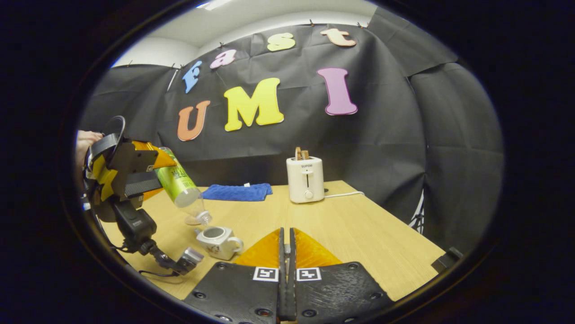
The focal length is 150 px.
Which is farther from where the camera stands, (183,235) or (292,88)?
(292,88)

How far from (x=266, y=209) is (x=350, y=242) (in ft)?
0.98

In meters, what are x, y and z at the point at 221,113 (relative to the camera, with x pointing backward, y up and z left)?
(-0.758, 0.365, 0.416)

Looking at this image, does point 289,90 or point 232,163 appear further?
point 232,163

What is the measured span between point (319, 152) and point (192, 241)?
0.65 m

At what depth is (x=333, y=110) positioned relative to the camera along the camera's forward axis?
61.4cm

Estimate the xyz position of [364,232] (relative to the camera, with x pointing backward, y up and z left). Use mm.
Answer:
(-251, -166, -167)

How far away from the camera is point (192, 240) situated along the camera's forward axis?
0.794 feet

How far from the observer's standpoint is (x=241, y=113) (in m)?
0.74

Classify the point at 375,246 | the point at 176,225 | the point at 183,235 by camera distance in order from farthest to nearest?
the point at 176,225 → the point at 183,235 → the point at 375,246

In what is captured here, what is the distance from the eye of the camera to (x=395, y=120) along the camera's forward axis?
1.754 feet

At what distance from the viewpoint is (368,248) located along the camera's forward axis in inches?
7.57

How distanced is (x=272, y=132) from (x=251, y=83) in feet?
1.32

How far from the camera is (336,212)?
0.39 metres

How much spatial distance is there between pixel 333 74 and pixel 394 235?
2.581ft

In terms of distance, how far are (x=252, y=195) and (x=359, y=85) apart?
800 millimetres

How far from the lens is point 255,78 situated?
0.70 metres

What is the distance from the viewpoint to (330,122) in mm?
639

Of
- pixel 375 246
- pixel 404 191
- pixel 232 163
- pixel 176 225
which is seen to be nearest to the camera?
pixel 375 246

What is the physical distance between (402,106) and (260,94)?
783mm

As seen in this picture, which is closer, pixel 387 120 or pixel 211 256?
pixel 211 256

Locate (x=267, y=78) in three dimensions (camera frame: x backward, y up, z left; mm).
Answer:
(-688, 581, 125)

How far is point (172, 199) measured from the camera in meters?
0.18
